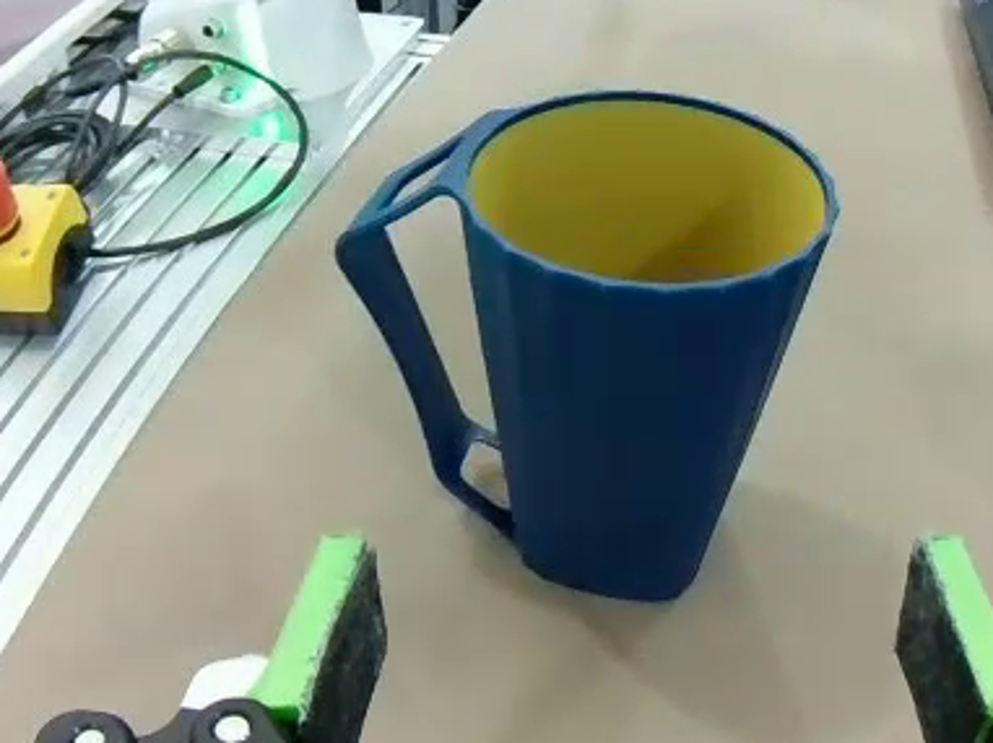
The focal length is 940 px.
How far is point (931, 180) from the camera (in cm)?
43.2
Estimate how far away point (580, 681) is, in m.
0.227
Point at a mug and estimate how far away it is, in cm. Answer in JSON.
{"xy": [645, 232], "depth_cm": 24.0}
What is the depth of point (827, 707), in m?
0.225
